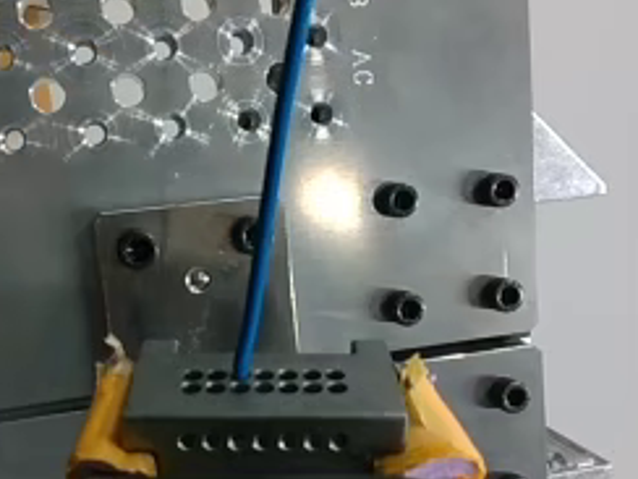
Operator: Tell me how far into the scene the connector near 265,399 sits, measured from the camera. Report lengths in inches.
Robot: 4.5 inches
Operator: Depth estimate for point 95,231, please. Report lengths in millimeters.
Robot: 198 millimeters
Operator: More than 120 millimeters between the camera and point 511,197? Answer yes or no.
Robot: Yes
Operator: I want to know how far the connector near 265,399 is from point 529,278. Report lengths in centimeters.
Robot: 13.9 centimeters
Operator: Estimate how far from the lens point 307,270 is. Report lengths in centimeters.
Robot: 21.8 centimeters
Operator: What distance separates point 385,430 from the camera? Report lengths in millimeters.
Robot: 113 millimeters
